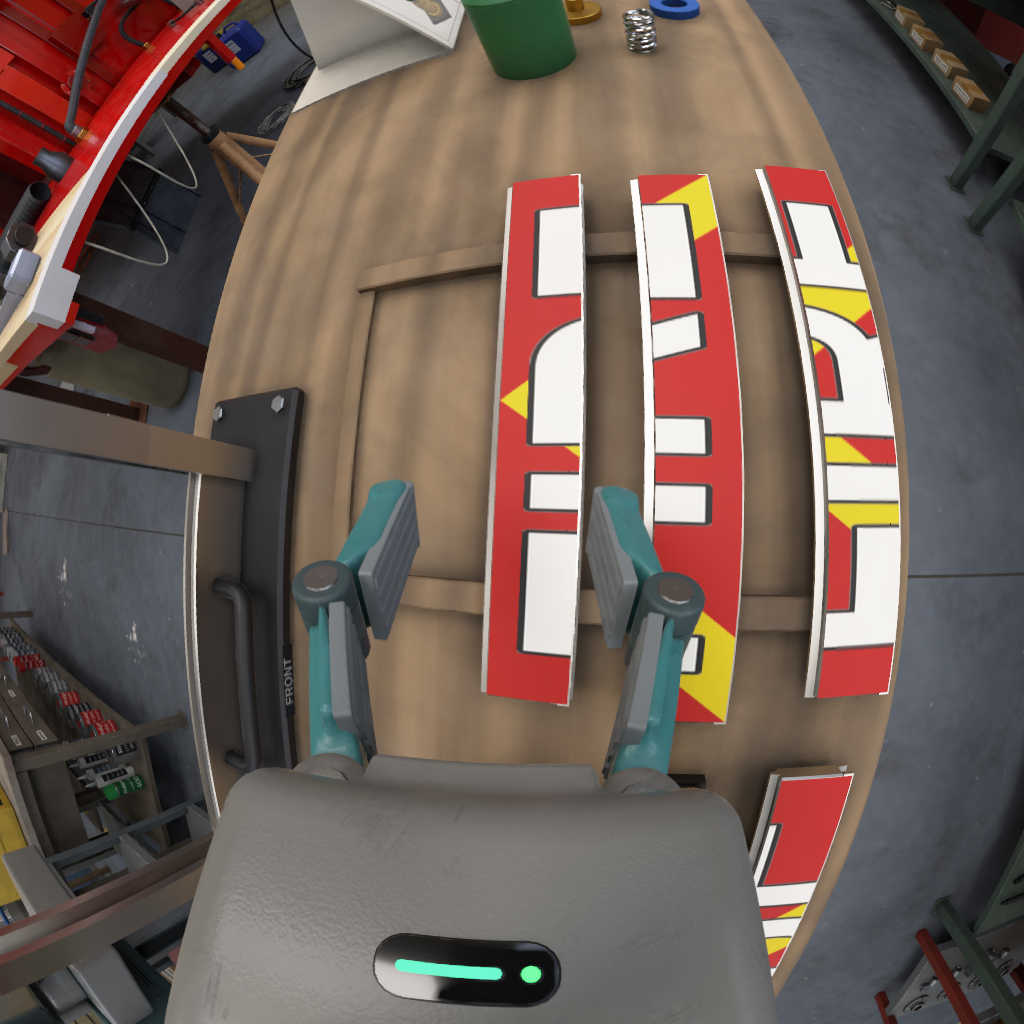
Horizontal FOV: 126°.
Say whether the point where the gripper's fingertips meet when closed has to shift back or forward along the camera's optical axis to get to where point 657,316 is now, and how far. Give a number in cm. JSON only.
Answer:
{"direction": "forward", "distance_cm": 6.0}

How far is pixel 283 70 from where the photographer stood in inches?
69.66

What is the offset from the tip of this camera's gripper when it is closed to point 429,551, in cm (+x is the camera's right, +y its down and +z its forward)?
(-4.1, 1.3, 10.9)

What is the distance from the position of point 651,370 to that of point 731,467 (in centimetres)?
5.7

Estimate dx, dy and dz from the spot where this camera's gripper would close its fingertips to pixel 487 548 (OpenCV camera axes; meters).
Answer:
(-0.008, 0.009, 0.082)

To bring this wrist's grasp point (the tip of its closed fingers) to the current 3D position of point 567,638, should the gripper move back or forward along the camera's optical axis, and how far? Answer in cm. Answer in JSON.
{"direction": "forward", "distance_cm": 6.3}

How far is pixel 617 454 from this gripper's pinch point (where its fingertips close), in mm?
106

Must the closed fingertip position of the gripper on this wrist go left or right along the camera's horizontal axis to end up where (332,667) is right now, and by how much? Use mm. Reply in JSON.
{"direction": "left", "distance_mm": 31}

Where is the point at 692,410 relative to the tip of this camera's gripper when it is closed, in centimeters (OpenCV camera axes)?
(8.2, -5.2, 5.4)

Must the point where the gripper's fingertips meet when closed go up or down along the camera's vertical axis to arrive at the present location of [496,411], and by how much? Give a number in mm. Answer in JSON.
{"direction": "up", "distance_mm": 56}

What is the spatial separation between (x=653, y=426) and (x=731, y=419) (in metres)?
0.04

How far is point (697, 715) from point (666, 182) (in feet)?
0.88

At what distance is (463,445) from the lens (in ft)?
0.80

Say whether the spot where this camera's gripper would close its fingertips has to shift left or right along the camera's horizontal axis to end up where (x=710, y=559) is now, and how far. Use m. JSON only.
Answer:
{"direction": "right", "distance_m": 0.087}

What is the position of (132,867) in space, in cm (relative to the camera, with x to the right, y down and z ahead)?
(-139.9, 131.1, 93.0)

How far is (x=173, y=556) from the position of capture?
4.989 ft

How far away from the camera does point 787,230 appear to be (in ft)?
0.59

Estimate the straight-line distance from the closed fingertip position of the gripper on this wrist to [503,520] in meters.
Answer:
0.07

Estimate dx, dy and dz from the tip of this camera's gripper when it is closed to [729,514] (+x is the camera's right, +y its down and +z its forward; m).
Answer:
(0.096, -0.007, 0.047)

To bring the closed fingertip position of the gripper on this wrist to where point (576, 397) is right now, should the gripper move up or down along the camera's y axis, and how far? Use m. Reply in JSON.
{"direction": "up", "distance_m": 0.060}
